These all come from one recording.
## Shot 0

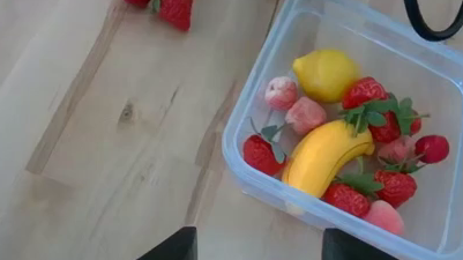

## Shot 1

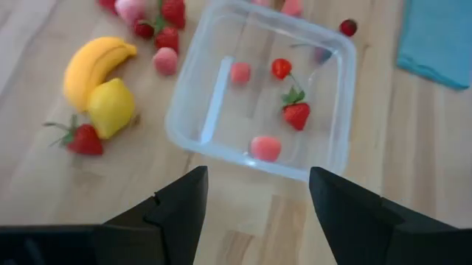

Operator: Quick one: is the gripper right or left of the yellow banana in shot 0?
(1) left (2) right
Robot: 1
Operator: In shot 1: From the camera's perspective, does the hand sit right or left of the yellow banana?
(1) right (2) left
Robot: 1
